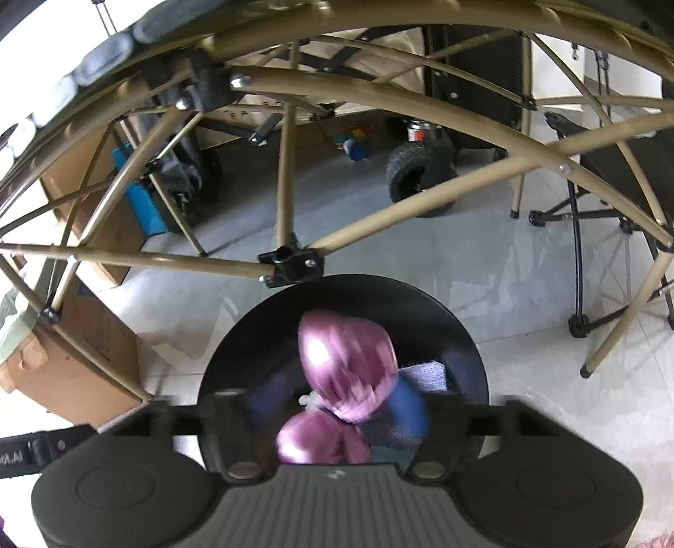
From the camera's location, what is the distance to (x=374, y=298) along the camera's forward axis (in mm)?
276

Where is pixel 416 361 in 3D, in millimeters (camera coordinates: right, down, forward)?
(80, 60, 314)

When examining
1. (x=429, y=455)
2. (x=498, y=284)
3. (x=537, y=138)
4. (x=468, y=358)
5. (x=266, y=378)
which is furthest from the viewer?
(x=537, y=138)

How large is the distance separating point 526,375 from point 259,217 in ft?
2.55

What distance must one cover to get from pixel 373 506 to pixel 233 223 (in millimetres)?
930

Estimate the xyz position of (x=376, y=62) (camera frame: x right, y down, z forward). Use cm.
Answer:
(7.3, -47.6, 47.8)

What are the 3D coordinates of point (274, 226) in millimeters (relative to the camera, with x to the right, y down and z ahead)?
(-176, -207, 814)

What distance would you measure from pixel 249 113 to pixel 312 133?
1.784 feet

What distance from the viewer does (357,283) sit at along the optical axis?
0.889ft

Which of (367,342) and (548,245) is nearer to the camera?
(367,342)

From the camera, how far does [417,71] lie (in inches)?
19.68

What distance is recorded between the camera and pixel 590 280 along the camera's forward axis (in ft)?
1.69

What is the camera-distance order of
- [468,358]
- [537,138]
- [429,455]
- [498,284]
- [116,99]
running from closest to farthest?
[429,455]
[116,99]
[468,358]
[498,284]
[537,138]

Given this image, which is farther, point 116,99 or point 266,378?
point 266,378

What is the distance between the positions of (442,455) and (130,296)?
97.2 cm

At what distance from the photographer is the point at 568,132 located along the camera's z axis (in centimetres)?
39.3

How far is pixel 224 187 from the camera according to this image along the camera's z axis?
41.28 inches

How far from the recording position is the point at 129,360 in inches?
23.39

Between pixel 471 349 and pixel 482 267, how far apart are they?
45.1 cm

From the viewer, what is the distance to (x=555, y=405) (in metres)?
0.40

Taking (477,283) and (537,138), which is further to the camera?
(537,138)

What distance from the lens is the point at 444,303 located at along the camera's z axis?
0.56m

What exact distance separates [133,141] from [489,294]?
0.81 metres
